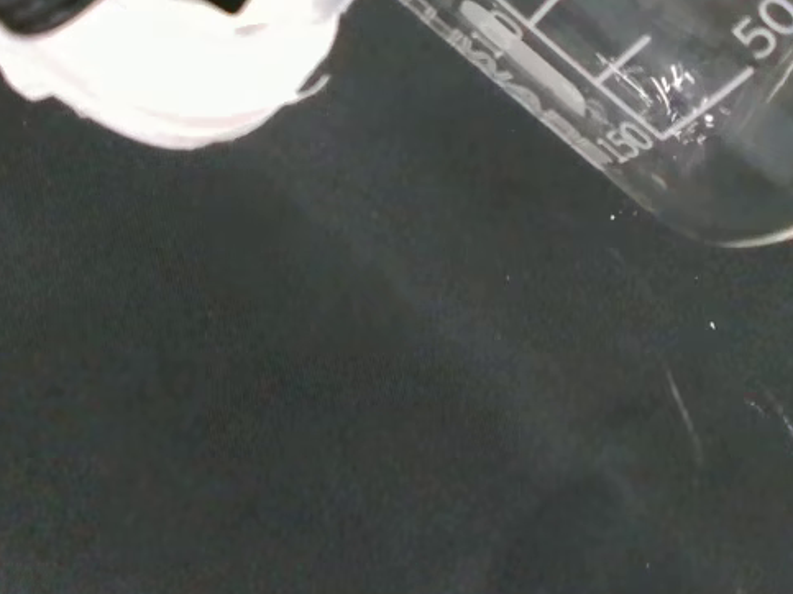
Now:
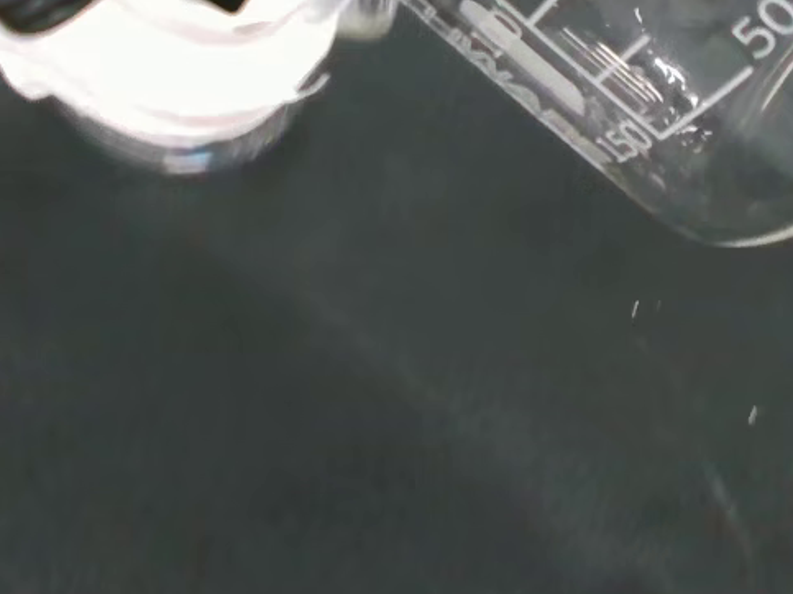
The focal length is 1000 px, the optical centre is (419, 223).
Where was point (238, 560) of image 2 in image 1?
[231, 442]
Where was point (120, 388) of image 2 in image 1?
[121, 276]
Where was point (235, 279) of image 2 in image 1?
[234, 177]
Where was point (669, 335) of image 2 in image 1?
[640, 250]
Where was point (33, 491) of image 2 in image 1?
[36, 371]
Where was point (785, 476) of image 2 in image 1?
[735, 385]
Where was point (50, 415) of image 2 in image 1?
[52, 300]
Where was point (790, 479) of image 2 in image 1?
[739, 388]
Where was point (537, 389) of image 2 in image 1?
[516, 296]
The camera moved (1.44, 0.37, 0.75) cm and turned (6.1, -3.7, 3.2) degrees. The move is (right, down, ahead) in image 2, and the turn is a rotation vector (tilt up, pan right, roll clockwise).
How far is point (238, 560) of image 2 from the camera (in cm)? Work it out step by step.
In image 1: (231, 442)
Lens distortion: small
Corrected for the turn = (231, 442) rotated by (-6.1, 3.7, -3.2) degrees = (308, 563)
Disparity in x = 308 - 238 = 70 px
Pixels from centre = 308 - 419 = -111 px
Depth = (focal length · move right - pixels from centre · move ahead) / disparity = (1000 · 1.44 - (-111) · 0.75) / 70 = (1440 - (-83.25)) / 70 = 1523.25 / 70 = 21.8 cm
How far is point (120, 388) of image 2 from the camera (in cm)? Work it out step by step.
In image 1: (121, 276)
Lens distortion: small
Corrected for the turn = (121, 276) rotated by (-6.1, 3.7, -3.2) degrees = (193, 397)
Disparity in x = 193 - 120 = 73 px
Pixels from centre = 193 - 419 = -226 px
Depth = (focal length · move right - pixels from centre · move ahead) / disparity = (1000 · 1.44 - (-226) · 0.75) / 73 = (1440 - (-169.5)) / 73 = 1609.5 / 73 = 22.0 cm
